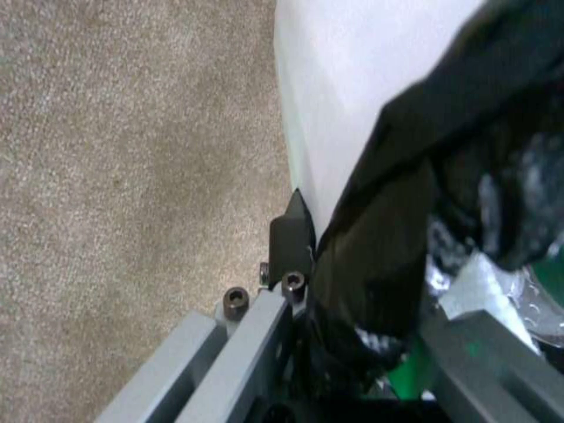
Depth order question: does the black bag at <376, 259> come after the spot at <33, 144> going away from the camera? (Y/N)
N
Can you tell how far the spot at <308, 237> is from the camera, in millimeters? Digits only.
115
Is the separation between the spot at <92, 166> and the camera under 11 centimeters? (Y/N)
N
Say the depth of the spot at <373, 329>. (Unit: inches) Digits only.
2.5
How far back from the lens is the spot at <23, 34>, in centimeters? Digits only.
20.4
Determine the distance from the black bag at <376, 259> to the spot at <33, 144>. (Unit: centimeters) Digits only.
26.3
